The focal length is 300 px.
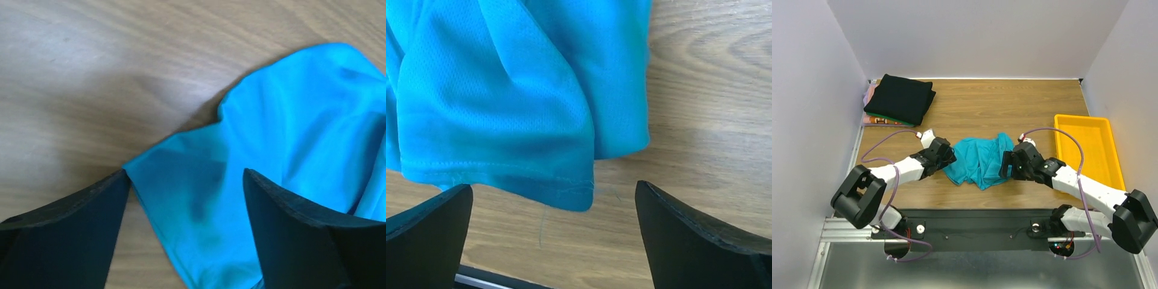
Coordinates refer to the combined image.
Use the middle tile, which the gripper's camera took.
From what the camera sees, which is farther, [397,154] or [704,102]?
[397,154]

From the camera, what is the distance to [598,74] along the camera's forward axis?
14.1cm

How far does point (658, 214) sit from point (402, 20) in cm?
16.0

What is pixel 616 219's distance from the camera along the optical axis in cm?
20.5

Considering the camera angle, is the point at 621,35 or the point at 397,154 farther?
the point at 397,154

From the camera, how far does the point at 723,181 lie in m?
0.179

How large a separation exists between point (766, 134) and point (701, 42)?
60 millimetres

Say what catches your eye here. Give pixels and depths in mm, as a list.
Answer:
- shirt (508, 118): 135 mm

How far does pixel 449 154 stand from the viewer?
0.476 ft

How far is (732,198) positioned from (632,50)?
4.26 inches

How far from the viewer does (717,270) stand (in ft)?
0.236

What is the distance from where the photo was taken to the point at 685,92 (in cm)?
16.9

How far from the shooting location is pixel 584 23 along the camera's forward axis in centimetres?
13.8

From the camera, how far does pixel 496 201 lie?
226mm

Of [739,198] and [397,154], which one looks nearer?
[739,198]

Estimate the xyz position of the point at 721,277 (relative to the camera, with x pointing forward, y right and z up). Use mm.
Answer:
(70, 33, -31)

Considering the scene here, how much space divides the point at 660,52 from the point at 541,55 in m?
0.071

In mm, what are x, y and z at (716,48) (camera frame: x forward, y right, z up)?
(159, 71, 50)
